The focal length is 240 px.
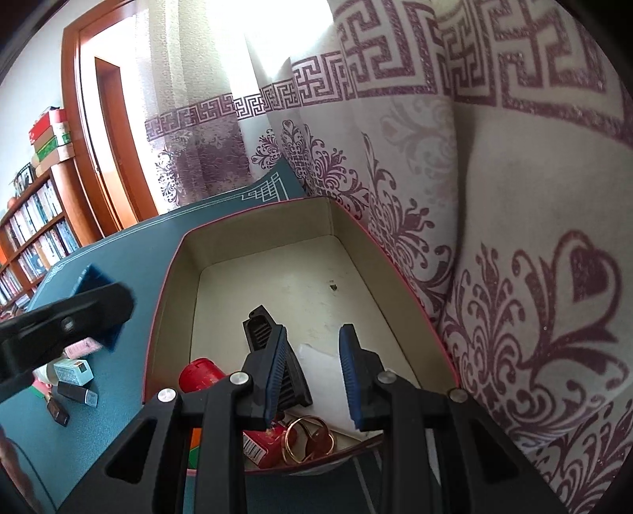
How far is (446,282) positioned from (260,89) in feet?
1.39

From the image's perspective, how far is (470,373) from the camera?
85 millimetres

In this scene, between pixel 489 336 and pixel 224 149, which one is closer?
pixel 489 336

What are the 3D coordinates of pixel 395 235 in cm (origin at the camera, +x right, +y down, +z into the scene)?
(4.8, -2.0, 13.3)

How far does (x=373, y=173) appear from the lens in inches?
4.98

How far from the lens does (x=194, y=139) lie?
0.40m

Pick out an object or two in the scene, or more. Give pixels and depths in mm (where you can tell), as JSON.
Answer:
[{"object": "red cylinder", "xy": [199, 372], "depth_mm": 148}, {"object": "red packet", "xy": [259, 446], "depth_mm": 108}, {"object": "bookshelf", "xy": [31, 225]}, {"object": "black stick", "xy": [77, 393]}]

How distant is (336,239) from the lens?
28.8 cm

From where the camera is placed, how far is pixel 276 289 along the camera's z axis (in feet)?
0.80

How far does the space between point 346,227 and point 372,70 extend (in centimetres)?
18.2

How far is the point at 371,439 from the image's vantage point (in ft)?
0.29

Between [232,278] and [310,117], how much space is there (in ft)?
0.62

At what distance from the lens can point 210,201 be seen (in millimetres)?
455

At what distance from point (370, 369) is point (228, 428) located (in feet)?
0.18

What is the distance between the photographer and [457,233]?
0.317ft

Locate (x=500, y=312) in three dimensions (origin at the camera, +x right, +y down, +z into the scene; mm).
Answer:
(63, 14, 63)

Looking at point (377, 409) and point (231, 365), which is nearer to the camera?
point (377, 409)

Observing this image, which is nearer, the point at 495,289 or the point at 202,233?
the point at 495,289
